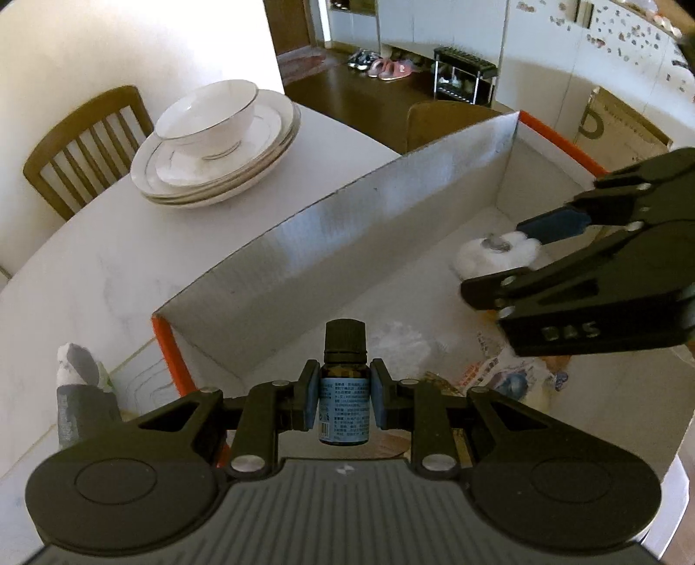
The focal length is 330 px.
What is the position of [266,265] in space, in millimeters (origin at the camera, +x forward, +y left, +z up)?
(163, 40, 14)

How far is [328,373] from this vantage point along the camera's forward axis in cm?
13.6

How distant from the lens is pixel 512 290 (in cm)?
12.1

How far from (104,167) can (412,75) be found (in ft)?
6.552

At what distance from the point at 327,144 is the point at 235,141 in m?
0.108

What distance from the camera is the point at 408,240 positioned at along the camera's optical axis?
235mm

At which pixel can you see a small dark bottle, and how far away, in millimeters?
(344, 391), 130 millimeters

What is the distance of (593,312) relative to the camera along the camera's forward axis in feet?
0.241

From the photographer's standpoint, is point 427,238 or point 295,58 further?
point 295,58

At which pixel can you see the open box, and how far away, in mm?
[348, 217], 177 mm

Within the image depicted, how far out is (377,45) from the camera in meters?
1.912

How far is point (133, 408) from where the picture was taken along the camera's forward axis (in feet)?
0.724

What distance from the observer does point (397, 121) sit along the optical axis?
159.6 cm

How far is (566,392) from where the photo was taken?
0.194 meters

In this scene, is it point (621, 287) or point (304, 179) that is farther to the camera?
point (304, 179)

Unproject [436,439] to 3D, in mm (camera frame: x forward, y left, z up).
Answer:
(69, -21, -34)

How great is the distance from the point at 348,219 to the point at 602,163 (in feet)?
5.173

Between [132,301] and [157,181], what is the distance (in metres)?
0.128

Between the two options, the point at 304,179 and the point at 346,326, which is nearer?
the point at 346,326
